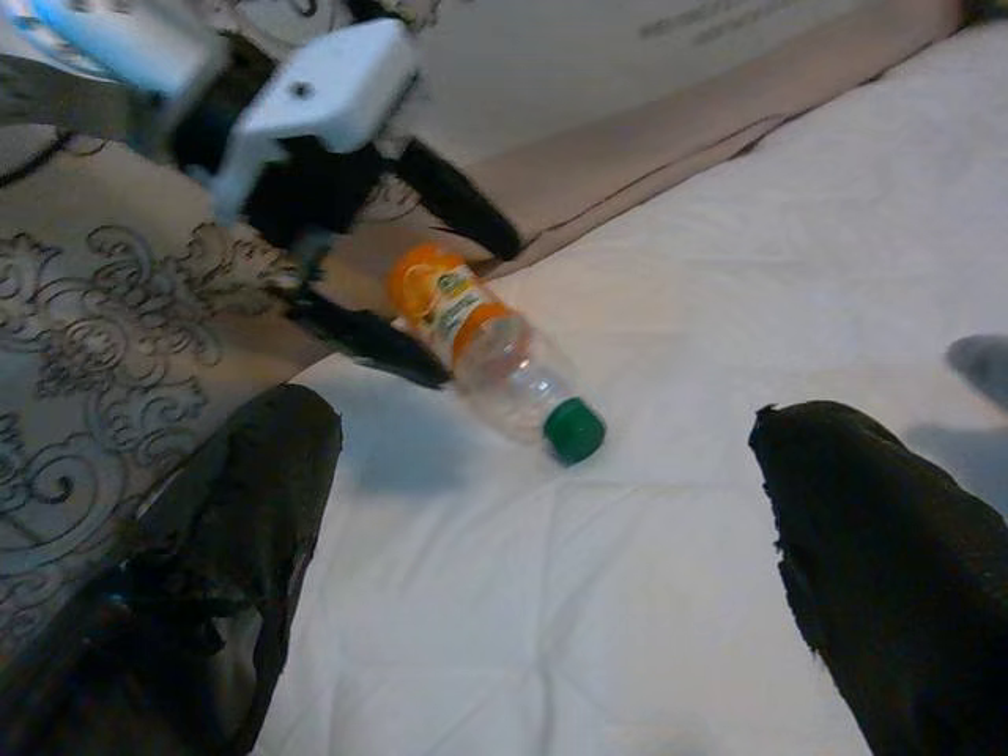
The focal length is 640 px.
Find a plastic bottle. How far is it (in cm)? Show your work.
Location: (512, 377)
Edges: (460, 392), (528, 324)
Apparent size = √((528 - 460)² + (392 - 324)²) = 96 px
Actual size ≈ 5.8 cm
Distance = focal length × actual size / apparent size = 640 × 5.8 / 96 = 38.7 cm
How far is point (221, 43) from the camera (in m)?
0.234
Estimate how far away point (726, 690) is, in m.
0.244
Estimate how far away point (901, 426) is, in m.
0.334
